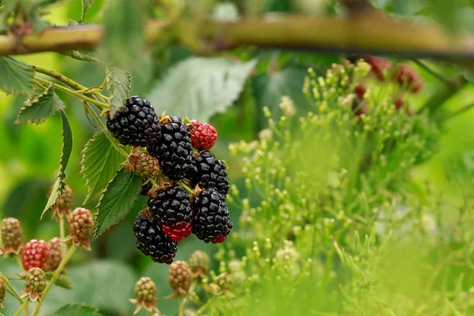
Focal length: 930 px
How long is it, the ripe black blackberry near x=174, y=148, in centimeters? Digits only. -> 2.5
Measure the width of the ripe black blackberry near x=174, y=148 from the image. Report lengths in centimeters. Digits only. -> 1.8
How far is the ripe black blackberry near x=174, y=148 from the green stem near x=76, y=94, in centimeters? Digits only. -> 4.3
